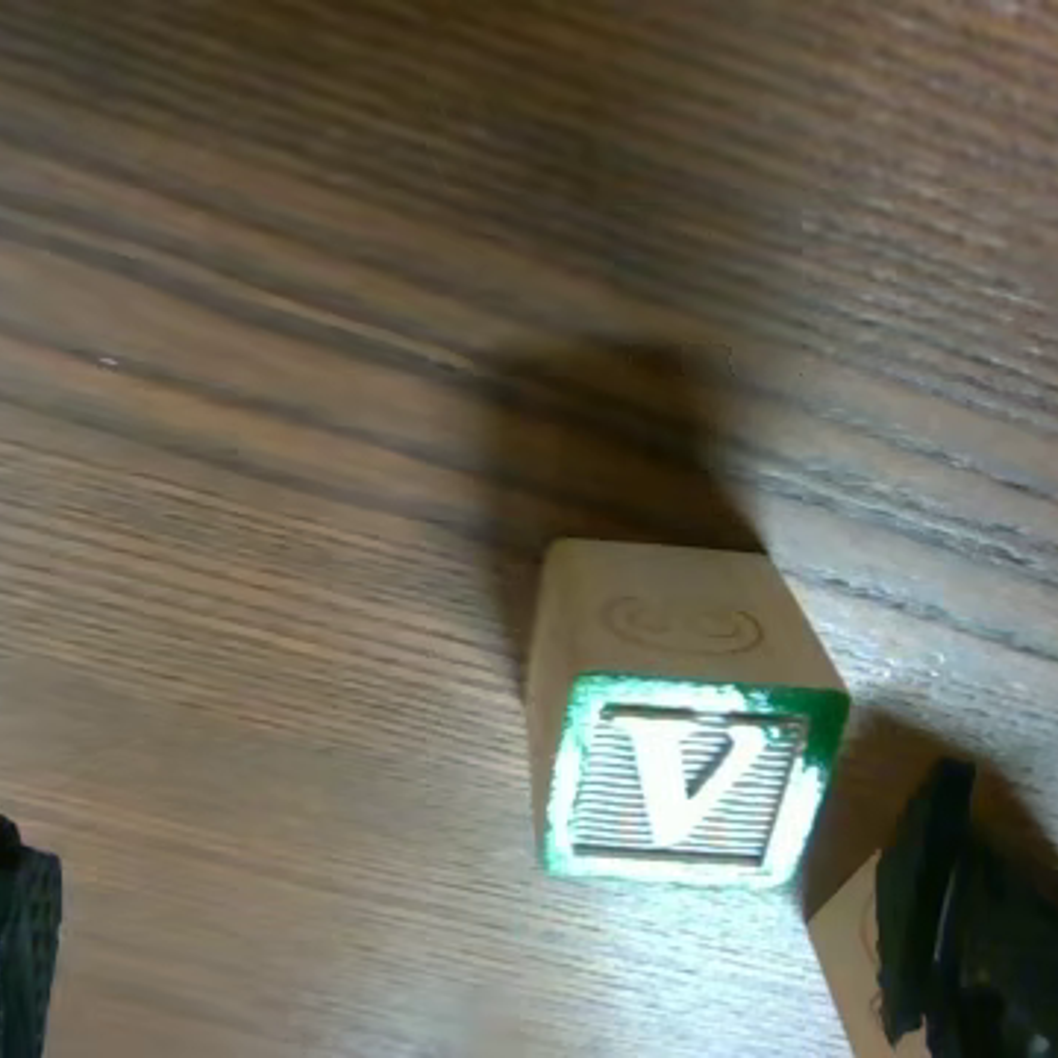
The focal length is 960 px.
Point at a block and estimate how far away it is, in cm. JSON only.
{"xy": [683, 689], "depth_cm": 9.8}
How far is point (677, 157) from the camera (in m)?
0.10
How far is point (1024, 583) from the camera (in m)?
0.12
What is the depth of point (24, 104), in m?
0.10
